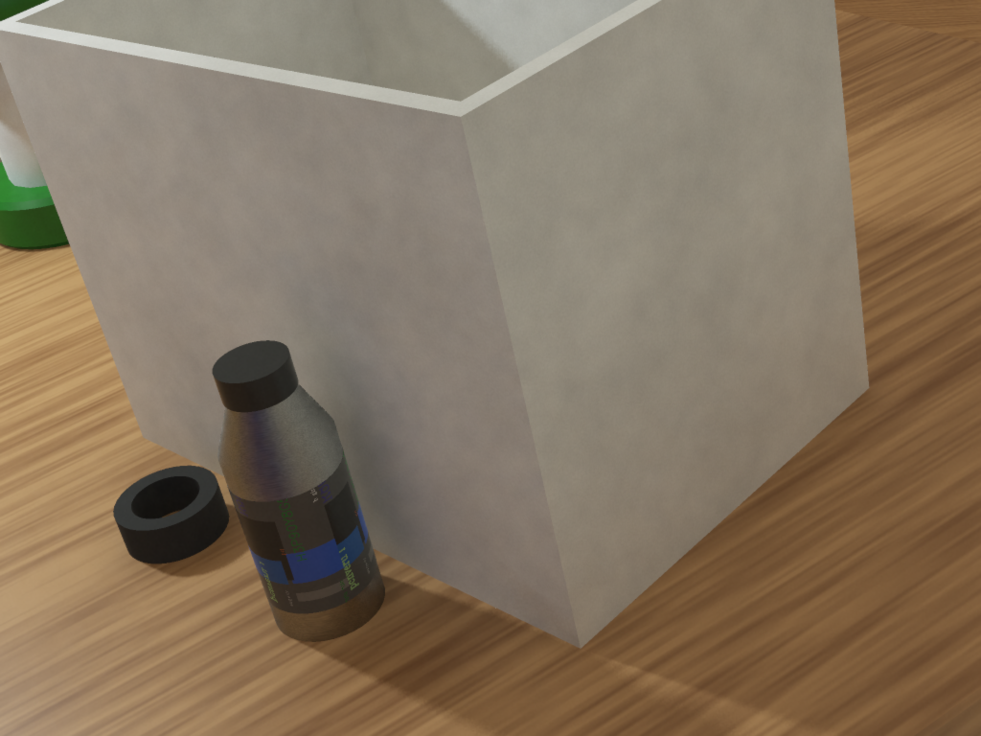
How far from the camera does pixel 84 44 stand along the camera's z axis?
2.069 ft

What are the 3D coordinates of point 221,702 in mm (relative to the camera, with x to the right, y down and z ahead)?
(-105, 131, 609)

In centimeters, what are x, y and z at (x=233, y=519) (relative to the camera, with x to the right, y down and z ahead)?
(-11.8, 7.0, 71.5)

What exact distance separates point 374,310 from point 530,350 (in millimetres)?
73

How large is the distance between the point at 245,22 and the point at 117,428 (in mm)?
218

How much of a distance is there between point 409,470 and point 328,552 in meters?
0.045

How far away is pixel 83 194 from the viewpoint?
2.294ft

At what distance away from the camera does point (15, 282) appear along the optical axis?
3.255 feet

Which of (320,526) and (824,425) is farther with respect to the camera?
(824,425)

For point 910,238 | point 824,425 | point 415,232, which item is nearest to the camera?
point 415,232

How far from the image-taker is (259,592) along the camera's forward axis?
0.664 m

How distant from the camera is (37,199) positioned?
1.010 meters

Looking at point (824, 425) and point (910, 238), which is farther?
point (910, 238)

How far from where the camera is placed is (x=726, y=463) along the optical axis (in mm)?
635

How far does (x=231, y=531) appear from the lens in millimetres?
707

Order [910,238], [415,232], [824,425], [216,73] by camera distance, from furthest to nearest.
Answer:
[910,238], [824,425], [216,73], [415,232]

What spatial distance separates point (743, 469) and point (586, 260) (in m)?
0.149

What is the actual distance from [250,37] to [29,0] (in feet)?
0.865

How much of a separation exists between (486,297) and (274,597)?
0.580ft

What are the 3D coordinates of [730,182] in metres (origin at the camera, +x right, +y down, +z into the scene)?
(0.091, -0.070, 0.590)

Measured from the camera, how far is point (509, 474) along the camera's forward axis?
1.861 ft

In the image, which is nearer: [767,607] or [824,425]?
[767,607]

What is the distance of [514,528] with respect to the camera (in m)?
0.583
